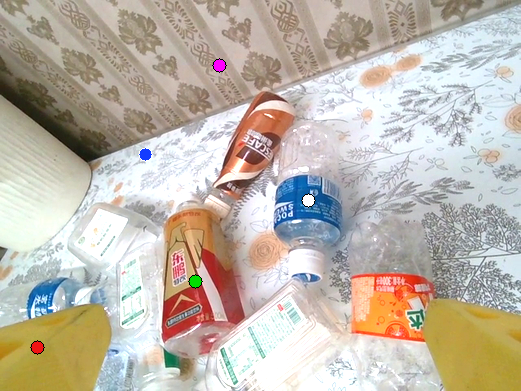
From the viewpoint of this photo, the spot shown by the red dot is 66 millimetres away.
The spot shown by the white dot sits 279 millimetres from the camera.
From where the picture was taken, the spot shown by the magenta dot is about 514 millimetres away.
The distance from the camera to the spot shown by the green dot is 286 millimetres.
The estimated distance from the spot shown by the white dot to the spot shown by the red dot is 232 millimetres.
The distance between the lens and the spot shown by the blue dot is 593 millimetres.
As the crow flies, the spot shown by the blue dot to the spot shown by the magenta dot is 215 millimetres.
